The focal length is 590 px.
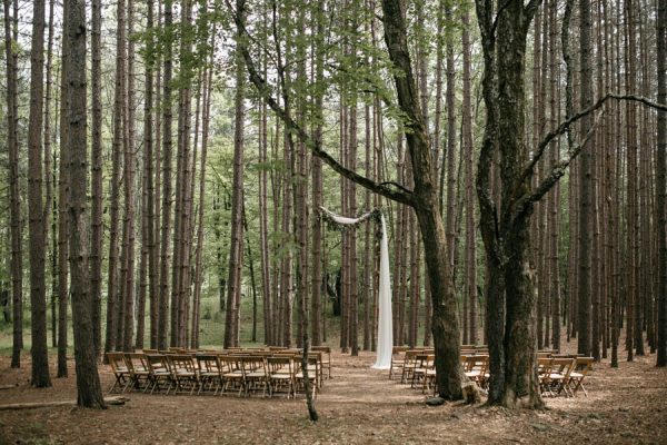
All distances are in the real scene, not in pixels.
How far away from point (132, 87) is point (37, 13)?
4.25 meters

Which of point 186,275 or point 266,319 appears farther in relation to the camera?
point 266,319

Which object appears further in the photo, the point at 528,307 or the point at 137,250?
the point at 137,250

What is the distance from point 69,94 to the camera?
8.12 metres

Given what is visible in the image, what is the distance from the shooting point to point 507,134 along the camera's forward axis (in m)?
8.05

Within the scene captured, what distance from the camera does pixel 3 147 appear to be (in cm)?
1986

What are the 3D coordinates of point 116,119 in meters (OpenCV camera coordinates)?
(-4.87, -2.31, 13.22)

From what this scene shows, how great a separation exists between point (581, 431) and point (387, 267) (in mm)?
7356

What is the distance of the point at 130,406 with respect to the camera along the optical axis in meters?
8.29

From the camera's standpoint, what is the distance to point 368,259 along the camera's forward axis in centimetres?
1902

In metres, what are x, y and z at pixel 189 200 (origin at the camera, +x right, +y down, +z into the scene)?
(-3.39, -0.51, 13.89)

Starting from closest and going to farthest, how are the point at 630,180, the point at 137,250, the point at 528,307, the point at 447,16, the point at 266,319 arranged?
the point at 528,307 → the point at 447,16 → the point at 630,180 → the point at 266,319 → the point at 137,250

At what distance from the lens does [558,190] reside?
15656 mm

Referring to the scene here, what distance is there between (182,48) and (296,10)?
6.57 ft

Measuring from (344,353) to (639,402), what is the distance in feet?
35.4

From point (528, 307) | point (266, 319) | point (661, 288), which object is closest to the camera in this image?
point (528, 307)

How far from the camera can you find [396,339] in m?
18.2

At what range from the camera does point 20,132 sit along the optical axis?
68.6ft

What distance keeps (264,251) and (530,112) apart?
13811 mm

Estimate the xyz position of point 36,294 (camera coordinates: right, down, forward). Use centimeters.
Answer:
(-507, 122, 1005)

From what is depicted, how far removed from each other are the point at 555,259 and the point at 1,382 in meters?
12.4

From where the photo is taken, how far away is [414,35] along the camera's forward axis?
10484mm

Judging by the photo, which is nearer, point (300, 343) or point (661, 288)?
point (661, 288)
